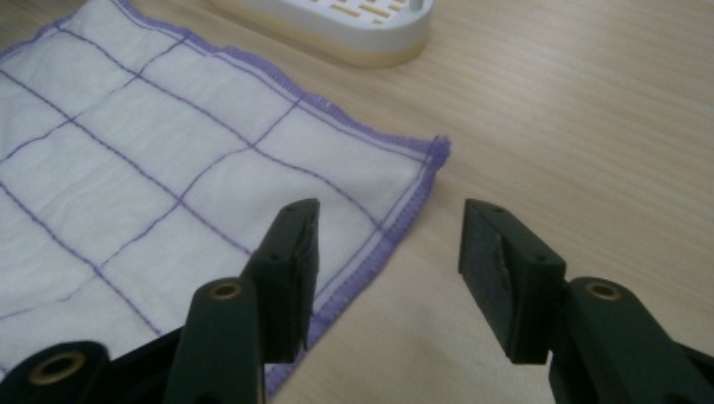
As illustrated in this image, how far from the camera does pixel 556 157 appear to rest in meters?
0.180

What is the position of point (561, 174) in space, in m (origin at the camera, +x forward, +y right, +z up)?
(0.175, 0.099, 0.013)

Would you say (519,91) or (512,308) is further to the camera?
(519,91)

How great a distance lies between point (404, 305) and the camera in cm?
14.6

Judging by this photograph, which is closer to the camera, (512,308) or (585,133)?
(512,308)

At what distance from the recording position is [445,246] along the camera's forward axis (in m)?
0.159

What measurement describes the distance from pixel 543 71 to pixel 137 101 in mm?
235

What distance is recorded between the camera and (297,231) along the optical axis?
0.273 ft

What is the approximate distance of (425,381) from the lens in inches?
5.22

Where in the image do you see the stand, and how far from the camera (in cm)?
(337, 26), 20.2 cm

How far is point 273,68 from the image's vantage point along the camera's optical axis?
0.218 metres

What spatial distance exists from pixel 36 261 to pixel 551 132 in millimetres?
252

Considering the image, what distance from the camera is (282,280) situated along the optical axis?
0.231 ft

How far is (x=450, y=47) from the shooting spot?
223mm

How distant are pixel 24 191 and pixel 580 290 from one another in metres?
0.236

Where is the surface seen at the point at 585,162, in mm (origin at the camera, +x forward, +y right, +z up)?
(178, 112, 19)

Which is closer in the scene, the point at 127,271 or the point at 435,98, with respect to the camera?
the point at 127,271

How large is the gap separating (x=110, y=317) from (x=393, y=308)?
11.5cm
